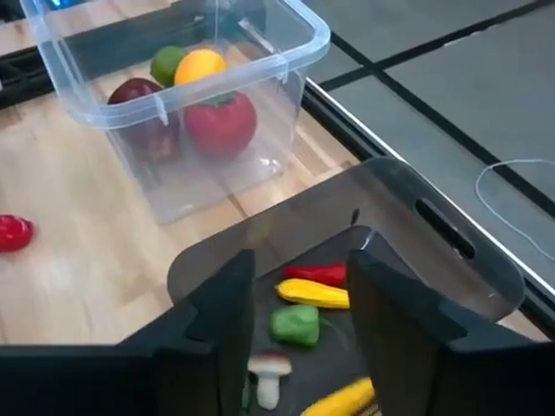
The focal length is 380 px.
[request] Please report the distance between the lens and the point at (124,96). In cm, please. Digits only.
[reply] 34.6
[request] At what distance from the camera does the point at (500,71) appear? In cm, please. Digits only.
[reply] 197.0
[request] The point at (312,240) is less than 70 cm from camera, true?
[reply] Yes.
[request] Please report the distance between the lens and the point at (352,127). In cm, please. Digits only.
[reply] 40.3
